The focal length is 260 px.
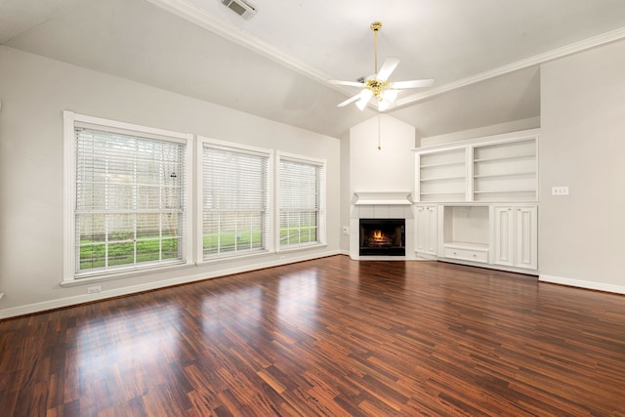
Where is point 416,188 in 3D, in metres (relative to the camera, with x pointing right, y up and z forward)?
(2.29, 0.43, 5.71)

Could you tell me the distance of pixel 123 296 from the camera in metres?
3.27

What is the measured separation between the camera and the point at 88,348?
2078 mm

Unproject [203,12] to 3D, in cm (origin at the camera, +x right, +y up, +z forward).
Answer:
(-121, 219, 290)

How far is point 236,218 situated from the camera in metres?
4.58

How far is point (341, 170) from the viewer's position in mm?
6211

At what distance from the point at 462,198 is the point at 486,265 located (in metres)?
1.38

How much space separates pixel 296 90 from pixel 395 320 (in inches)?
148

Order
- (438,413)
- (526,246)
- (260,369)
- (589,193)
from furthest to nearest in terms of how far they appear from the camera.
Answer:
(526,246) > (589,193) > (260,369) > (438,413)

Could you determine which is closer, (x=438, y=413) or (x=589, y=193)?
(x=438, y=413)

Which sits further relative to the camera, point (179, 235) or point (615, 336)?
point (179, 235)

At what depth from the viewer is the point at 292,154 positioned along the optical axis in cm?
529

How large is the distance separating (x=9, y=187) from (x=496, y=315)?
5128 millimetres

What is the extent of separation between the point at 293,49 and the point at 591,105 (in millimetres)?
4112

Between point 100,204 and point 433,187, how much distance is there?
19.3 feet

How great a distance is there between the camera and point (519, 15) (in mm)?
3006

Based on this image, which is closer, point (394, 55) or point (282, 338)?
point (282, 338)

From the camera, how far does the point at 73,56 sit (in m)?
2.88

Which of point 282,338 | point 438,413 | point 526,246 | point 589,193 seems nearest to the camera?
point 438,413

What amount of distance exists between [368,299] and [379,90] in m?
2.55

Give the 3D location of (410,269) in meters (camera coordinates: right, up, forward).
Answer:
(1.80, -1.11, 4.77)

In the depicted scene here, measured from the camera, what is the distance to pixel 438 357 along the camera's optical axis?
75.4 inches

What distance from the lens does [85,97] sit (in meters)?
3.04
